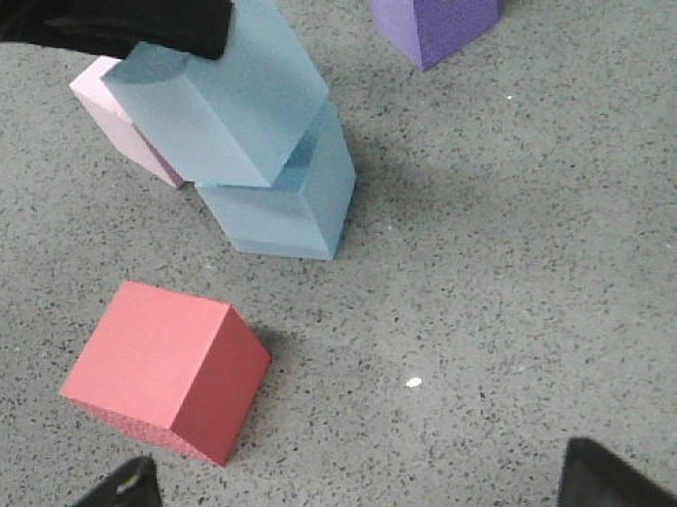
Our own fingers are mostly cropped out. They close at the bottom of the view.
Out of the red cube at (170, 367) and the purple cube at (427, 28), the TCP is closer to the red cube.
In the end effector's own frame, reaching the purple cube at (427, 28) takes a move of 3.9 cm right, 8.8 cm up and 34.7 cm forward.
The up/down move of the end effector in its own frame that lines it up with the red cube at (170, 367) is 5.6 cm down.
